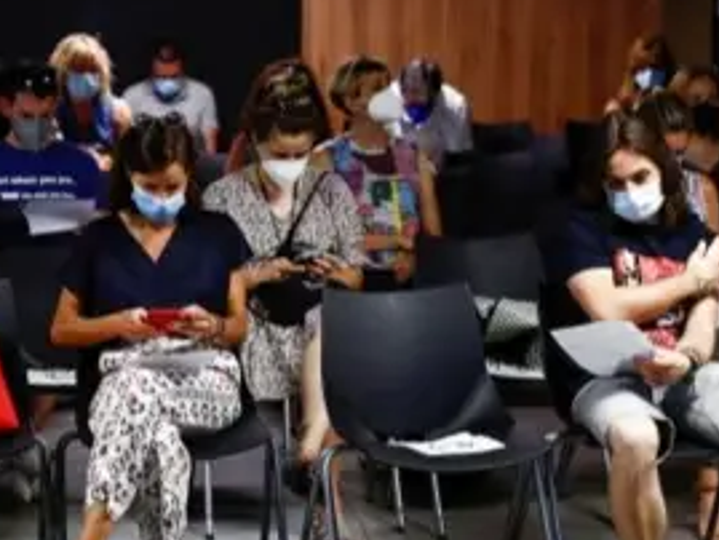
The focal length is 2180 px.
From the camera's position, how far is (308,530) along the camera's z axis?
216 inches

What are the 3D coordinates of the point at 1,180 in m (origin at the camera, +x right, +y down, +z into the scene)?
(-1.14, -0.29, 6.89)

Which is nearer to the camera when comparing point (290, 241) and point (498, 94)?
point (290, 241)

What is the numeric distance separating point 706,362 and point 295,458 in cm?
140

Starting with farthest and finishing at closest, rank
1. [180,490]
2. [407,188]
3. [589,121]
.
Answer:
[589,121]
[407,188]
[180,490]

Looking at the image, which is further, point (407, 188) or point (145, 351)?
point (407, 188)

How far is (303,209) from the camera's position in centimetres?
607

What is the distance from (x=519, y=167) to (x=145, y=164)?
445 centimetres

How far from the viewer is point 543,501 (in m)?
5.53

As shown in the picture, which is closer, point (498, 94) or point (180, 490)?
point (180, 490)

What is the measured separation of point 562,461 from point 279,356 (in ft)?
3.00

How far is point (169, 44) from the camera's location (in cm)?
1133

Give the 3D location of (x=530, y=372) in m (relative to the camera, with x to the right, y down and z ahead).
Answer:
(0.50, 0.30, 6.47)

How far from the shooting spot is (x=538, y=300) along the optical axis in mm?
6134

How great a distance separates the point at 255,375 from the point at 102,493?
0.89 m

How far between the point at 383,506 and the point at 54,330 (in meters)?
1.61

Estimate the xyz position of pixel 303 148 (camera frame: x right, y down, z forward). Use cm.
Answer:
(-16, -34, 616)

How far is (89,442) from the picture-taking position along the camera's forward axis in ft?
17.7

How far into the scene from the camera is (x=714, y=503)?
601 centimetres

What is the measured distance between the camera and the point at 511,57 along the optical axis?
40.9 feet

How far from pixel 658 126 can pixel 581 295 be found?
51 centimetres

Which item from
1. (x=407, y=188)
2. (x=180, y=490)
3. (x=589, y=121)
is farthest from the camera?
(x=589, y=121)

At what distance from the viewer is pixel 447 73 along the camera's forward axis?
1243 cm
